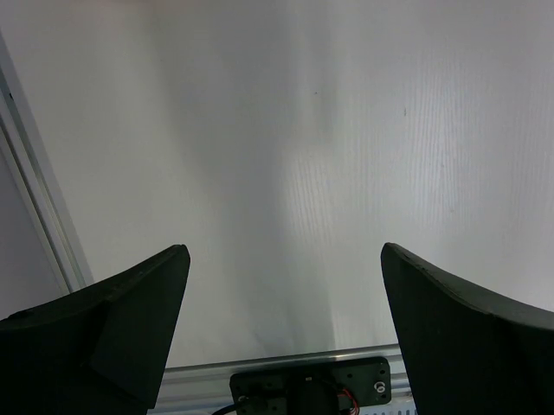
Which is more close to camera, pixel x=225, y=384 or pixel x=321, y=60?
pixel x=321, y=60
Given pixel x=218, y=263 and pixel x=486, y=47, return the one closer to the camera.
pixel x=486, y=47
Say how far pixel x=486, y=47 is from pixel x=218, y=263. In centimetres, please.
33.0cm
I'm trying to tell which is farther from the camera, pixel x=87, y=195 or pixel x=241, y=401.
pixel x=241, y=401
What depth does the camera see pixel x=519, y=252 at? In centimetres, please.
36.6cm
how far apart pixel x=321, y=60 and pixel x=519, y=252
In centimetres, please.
29.6cm
